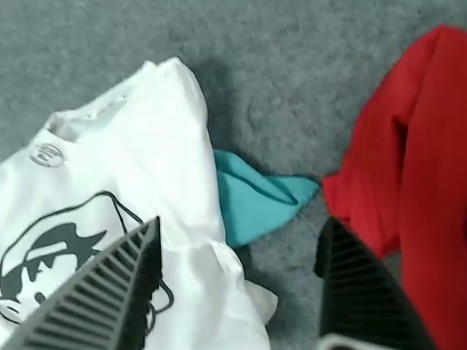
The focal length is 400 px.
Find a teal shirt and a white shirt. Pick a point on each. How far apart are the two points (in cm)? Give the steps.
Teal shirt: at (253, 205), depth ~ 30.2 cm
White shirt: at (107, 219), depth ~ 29.8 cm
Difference in the image plane ~ 10.9 cm
Depth difference = 30.2 - 29.8 = 0.4 cm
Straight-line distance = sqrt(difference in the image plane**2 + depth difference**2) = sqrt(10.9**2 + 0.4**2) = 10.9 cm
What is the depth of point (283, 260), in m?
0.302
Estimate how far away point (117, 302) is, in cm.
9.3
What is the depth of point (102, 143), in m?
0.332
